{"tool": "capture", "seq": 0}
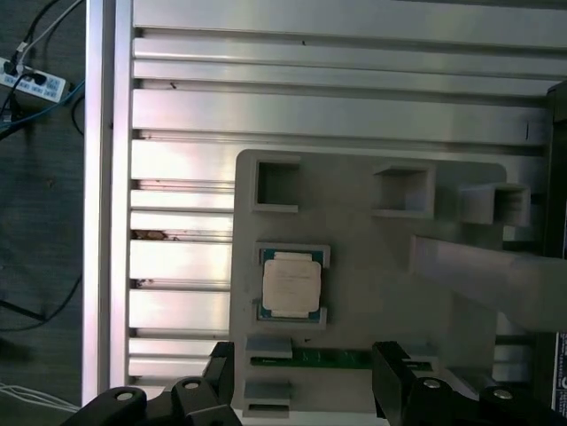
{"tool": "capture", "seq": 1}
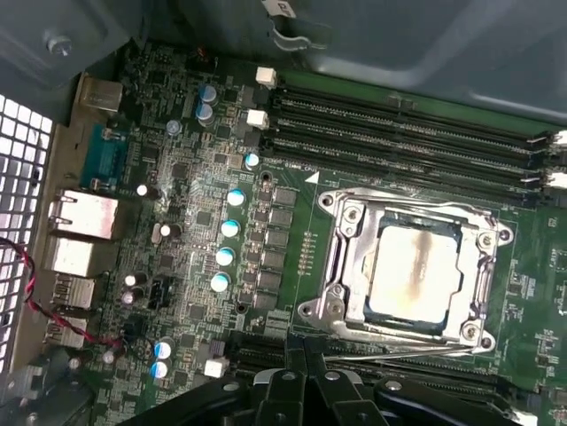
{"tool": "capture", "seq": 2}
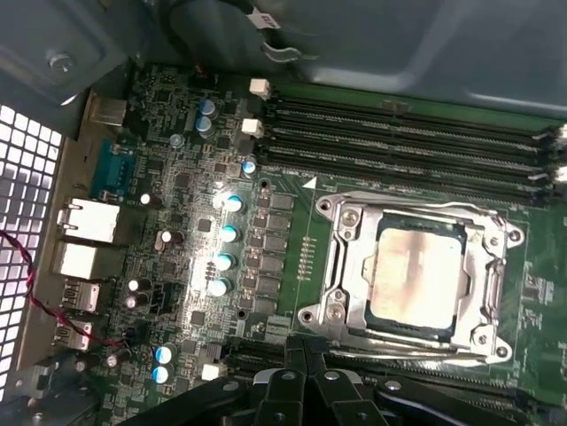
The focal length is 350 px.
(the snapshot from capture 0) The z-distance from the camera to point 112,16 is 271 millimeters.
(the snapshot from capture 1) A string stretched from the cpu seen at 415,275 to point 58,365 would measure 174 millimeters.
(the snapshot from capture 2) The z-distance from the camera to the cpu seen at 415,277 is 167 millimeters.
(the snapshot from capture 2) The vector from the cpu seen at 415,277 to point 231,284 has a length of 90 millimeters.
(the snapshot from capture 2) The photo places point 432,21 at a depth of 132 millimeters.
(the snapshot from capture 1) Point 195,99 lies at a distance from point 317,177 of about 74 millimeters.
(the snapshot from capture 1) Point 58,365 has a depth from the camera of 160 millimeters.
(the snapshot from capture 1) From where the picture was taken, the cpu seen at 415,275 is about 173 millimeters away.
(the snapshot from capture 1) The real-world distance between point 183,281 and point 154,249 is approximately 22 millimeters.
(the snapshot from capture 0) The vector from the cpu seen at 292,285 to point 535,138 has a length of 232 millimeters.
